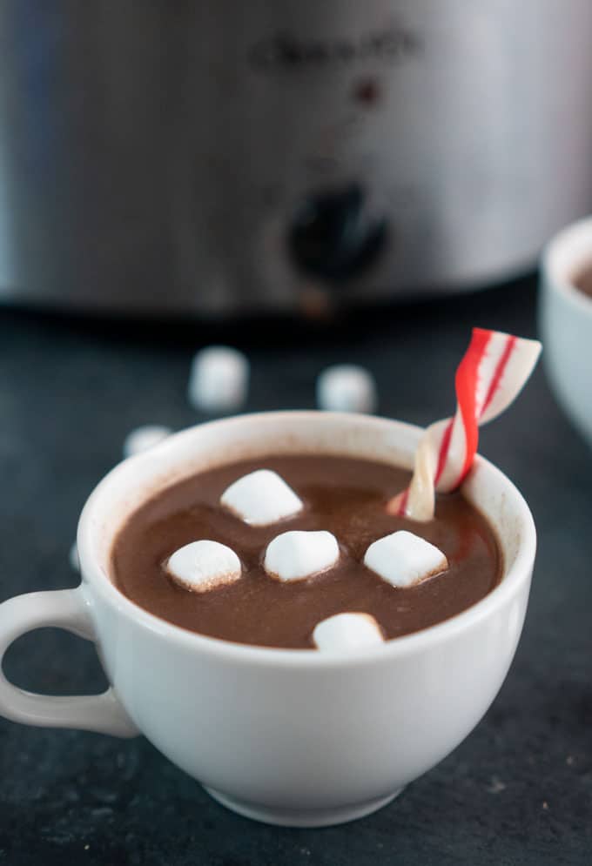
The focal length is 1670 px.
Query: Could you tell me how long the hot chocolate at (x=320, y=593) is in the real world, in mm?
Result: It measures roughly 83 millimetres.
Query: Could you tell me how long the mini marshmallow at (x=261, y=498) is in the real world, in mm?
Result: It measures roughly 18 millimetres.
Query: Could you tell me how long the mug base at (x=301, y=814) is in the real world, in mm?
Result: It measures roughly 39 millimetres.
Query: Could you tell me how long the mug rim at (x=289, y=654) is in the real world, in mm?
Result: It measures roughly 87 millimetres.
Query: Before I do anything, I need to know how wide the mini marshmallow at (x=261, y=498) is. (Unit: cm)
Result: That'd be about 1.3 centimetres.
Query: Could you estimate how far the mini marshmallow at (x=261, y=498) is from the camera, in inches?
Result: Roughly 14.6 inches.
